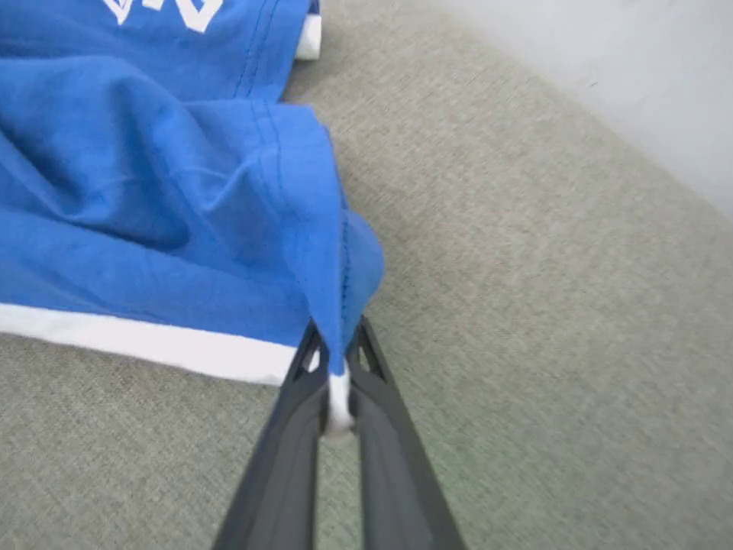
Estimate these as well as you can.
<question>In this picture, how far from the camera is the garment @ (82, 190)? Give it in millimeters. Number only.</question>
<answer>127</answer>
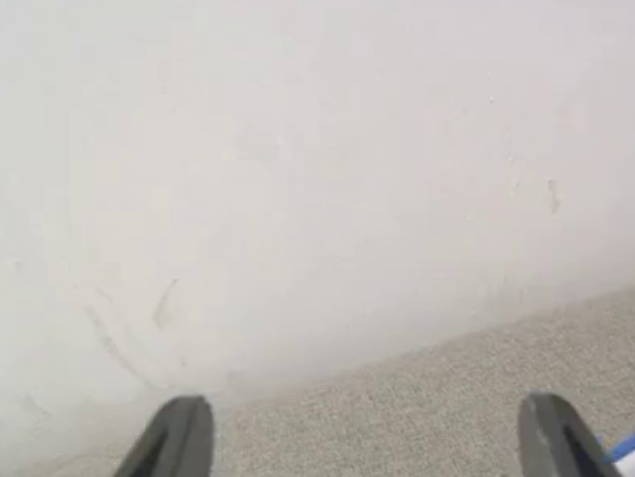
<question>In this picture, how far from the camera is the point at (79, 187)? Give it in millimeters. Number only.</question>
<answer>411</answer>
